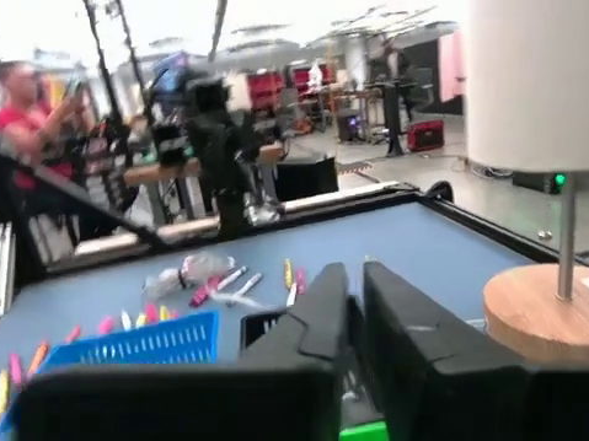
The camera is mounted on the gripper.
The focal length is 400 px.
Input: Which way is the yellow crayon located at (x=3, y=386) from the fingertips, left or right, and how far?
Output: Just about 0.314 m to the left.
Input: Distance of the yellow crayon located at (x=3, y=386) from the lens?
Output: 0.386 m, roughly.
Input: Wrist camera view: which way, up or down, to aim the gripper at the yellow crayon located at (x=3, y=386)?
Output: That's a move down.
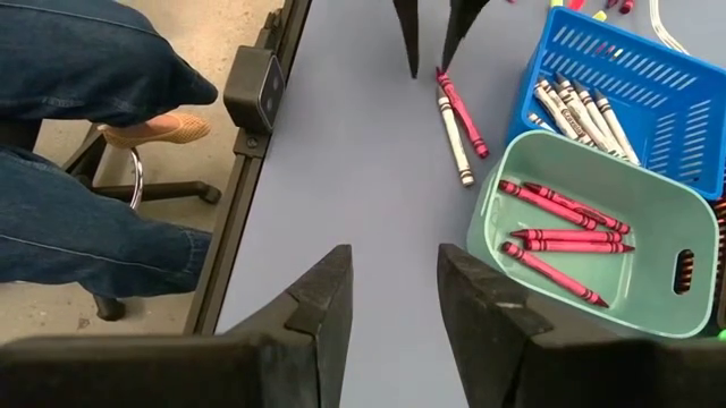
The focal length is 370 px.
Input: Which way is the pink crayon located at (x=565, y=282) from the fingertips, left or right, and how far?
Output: Just about 0.142 m to the right.
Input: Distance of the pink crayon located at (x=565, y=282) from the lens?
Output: 0.279 m, roughly.
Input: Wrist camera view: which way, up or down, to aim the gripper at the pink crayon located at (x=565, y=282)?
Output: That's a move down.
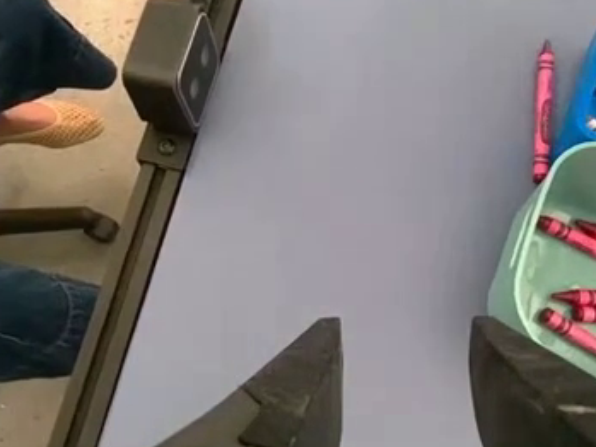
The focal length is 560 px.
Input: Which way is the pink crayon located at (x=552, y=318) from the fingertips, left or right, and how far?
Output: Just about 0.088 m to the right.
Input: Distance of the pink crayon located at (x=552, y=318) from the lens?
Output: 0.284 m, roughly.
